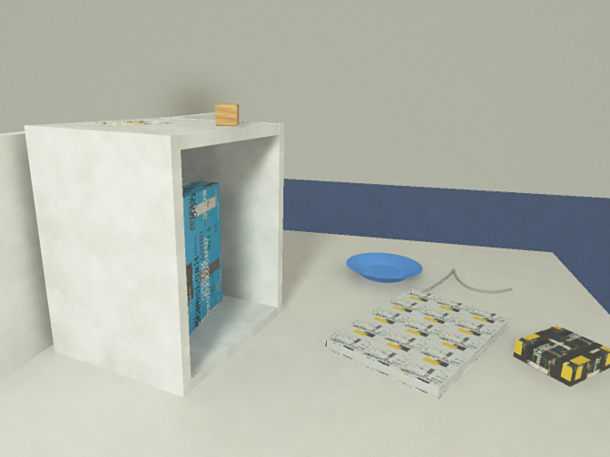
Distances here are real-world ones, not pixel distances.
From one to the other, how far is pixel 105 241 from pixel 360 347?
35.1 cm

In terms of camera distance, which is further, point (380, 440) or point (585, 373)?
point (585, 373)

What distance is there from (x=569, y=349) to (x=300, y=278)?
45.2cm

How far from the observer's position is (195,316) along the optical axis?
0.669 metres

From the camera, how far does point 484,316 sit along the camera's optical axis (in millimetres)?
742

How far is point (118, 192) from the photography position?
1.677 feet

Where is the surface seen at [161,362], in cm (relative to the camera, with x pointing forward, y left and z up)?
(54.8, 16.8, -15.6)

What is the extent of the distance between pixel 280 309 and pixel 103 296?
0.288 metres

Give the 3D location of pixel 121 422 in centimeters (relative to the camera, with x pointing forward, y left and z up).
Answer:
(50.1, 19.6, -20.8)

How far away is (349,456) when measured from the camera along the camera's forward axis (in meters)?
0.467

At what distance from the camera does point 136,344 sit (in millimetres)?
558

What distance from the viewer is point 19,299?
0.582 meters

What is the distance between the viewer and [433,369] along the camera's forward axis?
1.954ft

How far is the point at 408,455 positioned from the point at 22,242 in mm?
510

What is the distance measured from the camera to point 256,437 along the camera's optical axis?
48.8 centimetres

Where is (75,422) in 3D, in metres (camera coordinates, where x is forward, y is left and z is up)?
(0.498, 0.244, -0.207)

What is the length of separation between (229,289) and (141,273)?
26.6 cm

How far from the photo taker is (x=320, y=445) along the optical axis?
0.480 meters

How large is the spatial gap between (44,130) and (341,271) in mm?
590
